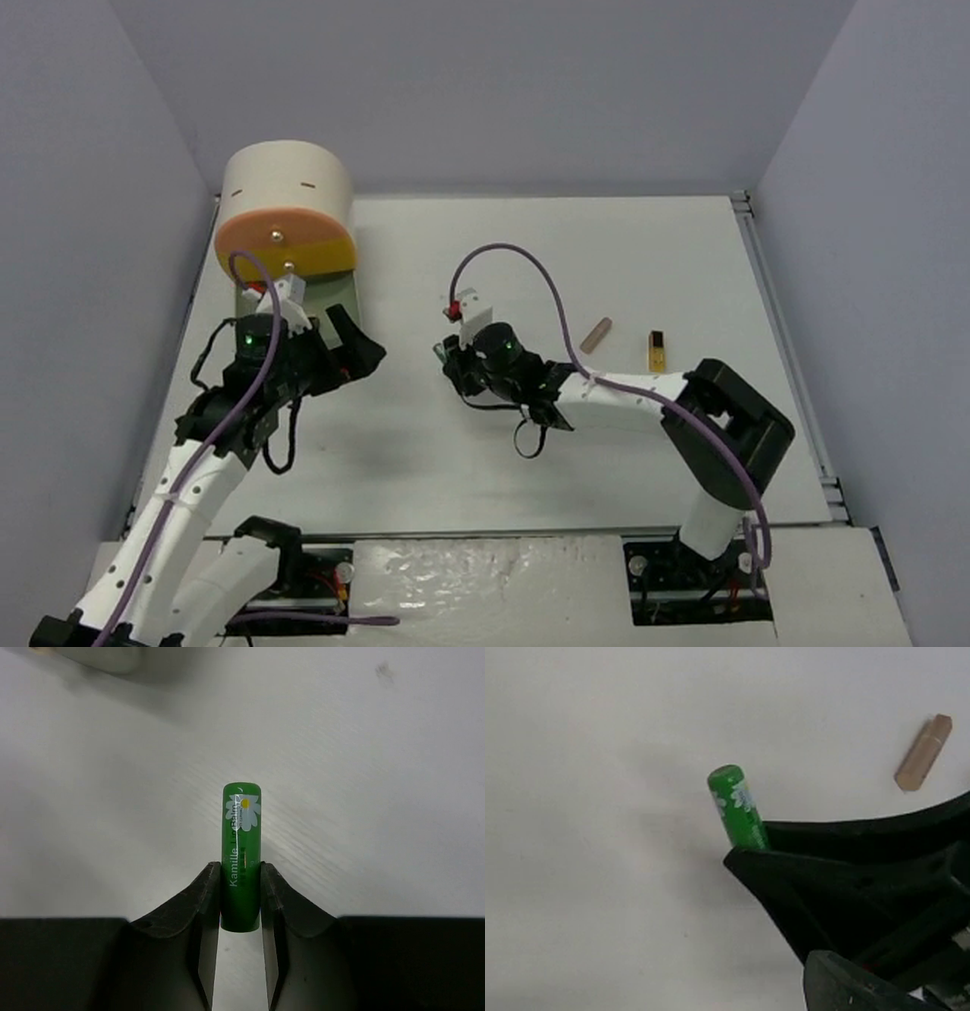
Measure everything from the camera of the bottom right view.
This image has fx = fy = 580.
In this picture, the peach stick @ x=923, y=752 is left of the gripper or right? right
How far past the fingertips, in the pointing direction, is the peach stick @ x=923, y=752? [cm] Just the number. 31.7
